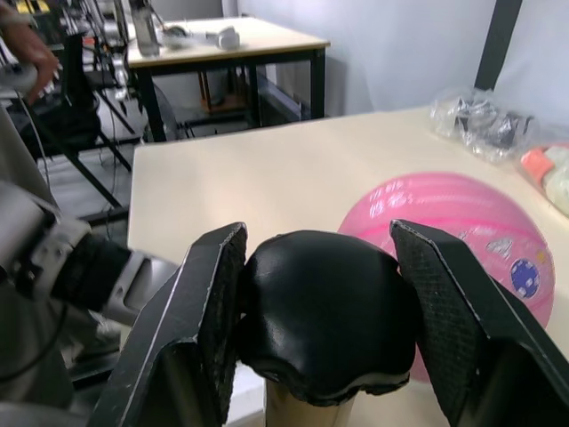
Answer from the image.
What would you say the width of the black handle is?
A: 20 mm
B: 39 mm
B

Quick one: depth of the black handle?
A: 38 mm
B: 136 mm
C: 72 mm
C

